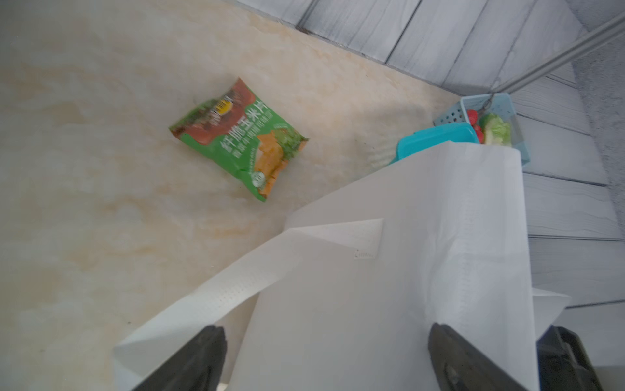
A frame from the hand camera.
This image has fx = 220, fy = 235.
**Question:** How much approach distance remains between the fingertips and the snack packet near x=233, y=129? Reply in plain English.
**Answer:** The forward distance from the fingertips along the tool axis to the snack packet near x=233, y=129 is 24.7 cm.

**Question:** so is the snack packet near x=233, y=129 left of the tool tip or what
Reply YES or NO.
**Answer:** YES.

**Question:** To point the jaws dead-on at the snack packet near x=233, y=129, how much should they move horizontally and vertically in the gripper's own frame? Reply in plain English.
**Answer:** The in-plane displacement from the gripper axis to the snack packet near x=233, y=129 amounts to 11.8 cm to the left and 4.2 cm up.

